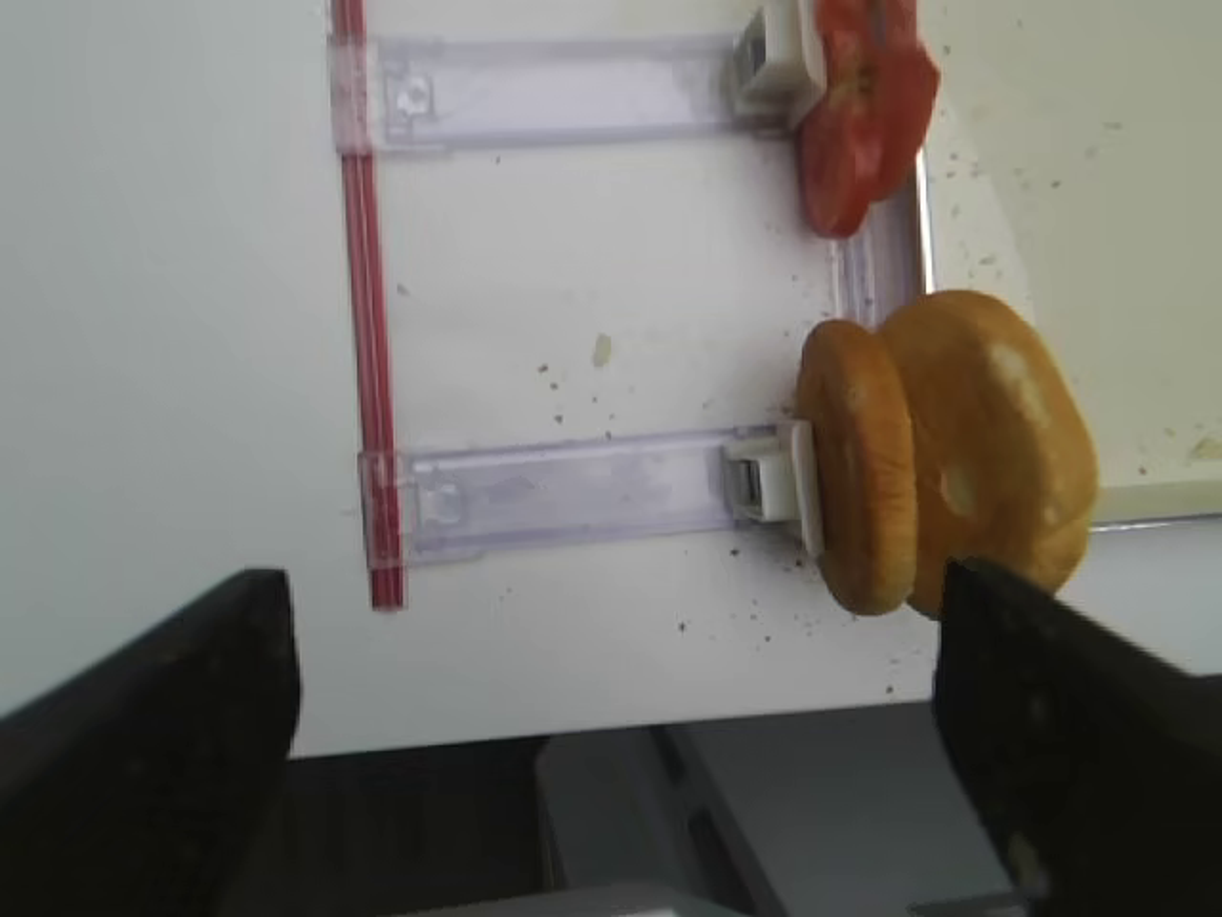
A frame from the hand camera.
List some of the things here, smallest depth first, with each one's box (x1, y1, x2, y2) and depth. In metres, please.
- brown toy bun: [878, 292, 1098, 617]; 0.242 m
- brown toy bun: [796, 321, 916, 615]; 0.245 m
- red toy tomato: [798, 0, 939, 237]; 0.273 m
- white plastic block: [724, 420, 823, 558]; 0.279 m
- white plastic block: [726, 0, 827, 128]; 0.285 m
- clear plastic strip: [330, 34, 781, 153]; 0.314 m
- clear plastic strip: [376, 428, 775, 564]; 0.315 m
- clear plastic strip: [832, 157, 934, 329]; 0.325 m

